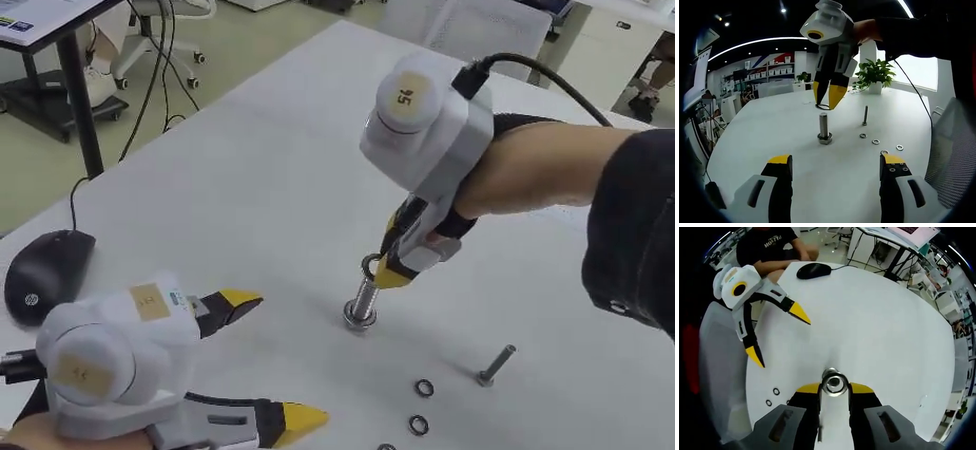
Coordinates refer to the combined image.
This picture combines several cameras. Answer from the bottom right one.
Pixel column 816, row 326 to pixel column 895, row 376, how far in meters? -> 0.246 m.
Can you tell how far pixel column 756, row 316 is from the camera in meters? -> 0.228 m.
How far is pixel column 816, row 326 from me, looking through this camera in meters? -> 0.225 m.
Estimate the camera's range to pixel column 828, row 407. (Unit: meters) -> 0.187 m.
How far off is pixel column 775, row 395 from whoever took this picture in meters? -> 0.182 m.
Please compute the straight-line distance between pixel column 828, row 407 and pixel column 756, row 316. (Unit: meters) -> 0.316 m.
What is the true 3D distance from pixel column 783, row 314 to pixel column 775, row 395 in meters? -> 0.204 m.
